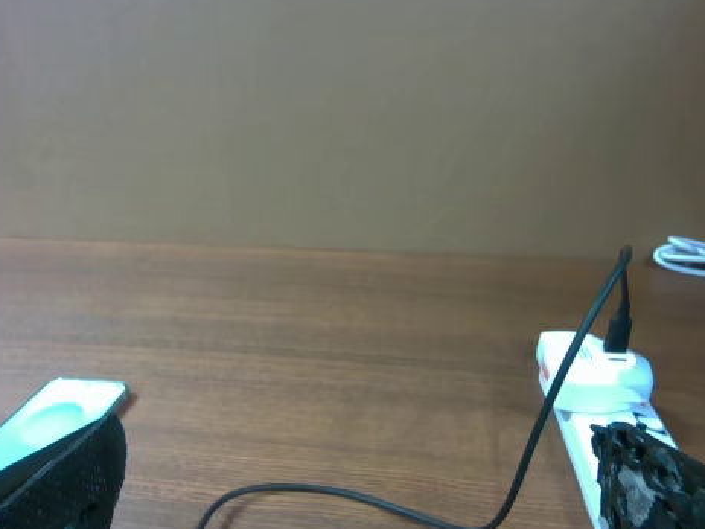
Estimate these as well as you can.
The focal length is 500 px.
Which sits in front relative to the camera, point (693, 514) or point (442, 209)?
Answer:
point (693, 514)
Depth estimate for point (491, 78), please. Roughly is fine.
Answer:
0.55 metres
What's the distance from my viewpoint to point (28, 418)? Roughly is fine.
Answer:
0.36 metres
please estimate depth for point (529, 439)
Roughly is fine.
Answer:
0.35 metres
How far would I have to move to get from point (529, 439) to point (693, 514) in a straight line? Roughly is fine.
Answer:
0.30 metres
